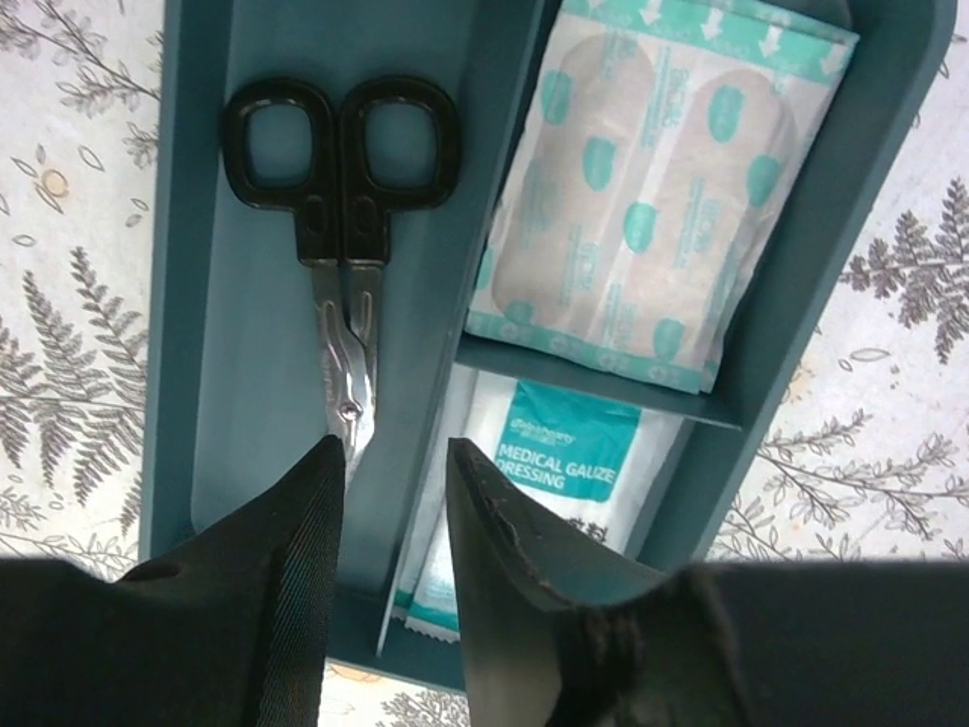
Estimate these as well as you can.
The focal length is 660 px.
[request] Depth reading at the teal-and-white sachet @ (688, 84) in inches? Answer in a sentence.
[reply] The teal-and-white sachet @ (688, 84) sits 5.9 inches from the camera.
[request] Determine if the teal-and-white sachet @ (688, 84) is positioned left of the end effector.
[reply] no
